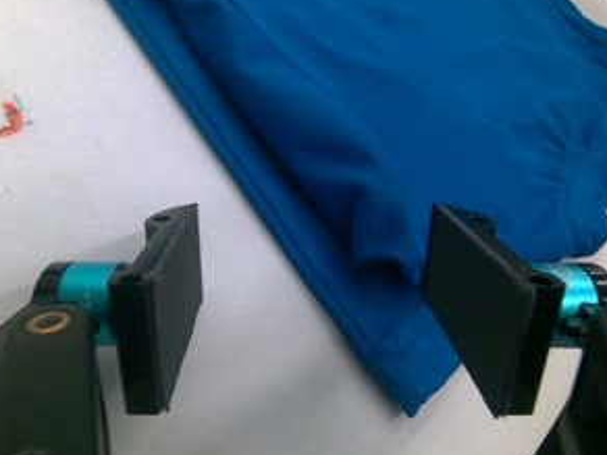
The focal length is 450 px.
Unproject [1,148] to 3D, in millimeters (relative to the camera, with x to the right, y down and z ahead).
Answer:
(-72, -19, 103)

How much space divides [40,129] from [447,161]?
145mm

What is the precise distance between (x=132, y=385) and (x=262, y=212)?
7.1 cm

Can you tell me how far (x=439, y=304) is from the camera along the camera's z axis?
100 mm

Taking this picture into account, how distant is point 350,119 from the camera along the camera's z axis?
13.9cm

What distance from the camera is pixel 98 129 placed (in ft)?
0.388

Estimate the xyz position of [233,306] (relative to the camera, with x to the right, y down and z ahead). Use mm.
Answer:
(-18, 20, 113)

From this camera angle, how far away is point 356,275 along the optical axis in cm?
13.4

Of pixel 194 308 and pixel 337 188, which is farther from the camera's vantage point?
pixel 337 188

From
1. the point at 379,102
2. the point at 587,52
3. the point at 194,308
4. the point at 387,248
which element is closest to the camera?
the point at 194,308

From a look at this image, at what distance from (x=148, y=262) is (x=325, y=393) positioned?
0.208 feet

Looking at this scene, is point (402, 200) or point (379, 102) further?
point (379, 102)

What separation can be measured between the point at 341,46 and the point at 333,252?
3.73 inches

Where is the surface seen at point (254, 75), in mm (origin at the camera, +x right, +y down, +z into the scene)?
(-16, -48, 141)

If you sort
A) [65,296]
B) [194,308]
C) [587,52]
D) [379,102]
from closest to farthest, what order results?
[65,296] < [194,308] < [379,102] < [587,52]

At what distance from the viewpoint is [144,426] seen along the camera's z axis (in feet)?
0.297

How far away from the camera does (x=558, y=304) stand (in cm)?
7.2

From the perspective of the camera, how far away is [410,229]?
12.5 cm

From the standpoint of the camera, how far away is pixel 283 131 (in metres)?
0.140

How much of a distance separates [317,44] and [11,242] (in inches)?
5.20

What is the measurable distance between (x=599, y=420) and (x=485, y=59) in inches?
8.69

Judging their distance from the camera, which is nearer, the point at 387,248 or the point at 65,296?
the point at 65,296

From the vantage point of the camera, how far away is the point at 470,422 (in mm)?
131
